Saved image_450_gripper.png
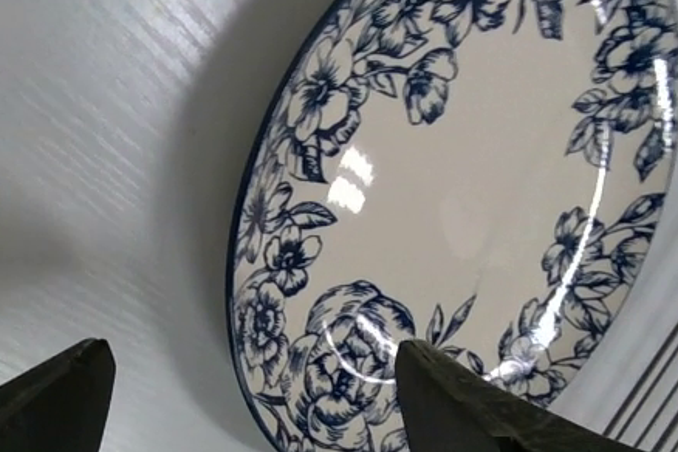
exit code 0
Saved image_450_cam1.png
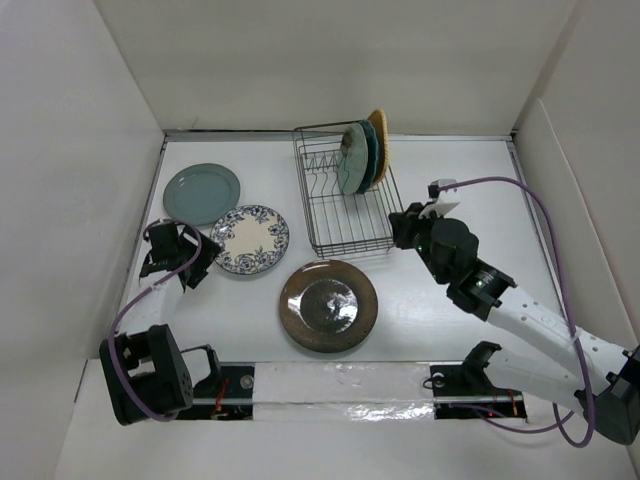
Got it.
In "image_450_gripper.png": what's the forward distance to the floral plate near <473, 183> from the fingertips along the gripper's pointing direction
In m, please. 0.087 m
